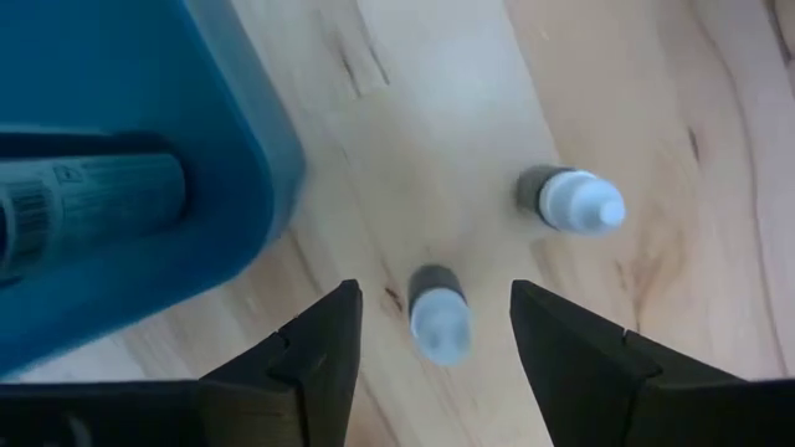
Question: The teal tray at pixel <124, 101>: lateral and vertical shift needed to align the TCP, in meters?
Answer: Left 0.103 meters, up 0.048 meters.

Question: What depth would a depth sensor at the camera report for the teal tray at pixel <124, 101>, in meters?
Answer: ~0.134 meters.

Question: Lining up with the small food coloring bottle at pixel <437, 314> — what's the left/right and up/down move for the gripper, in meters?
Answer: Right 0.000 meters, down 0.005 meters.

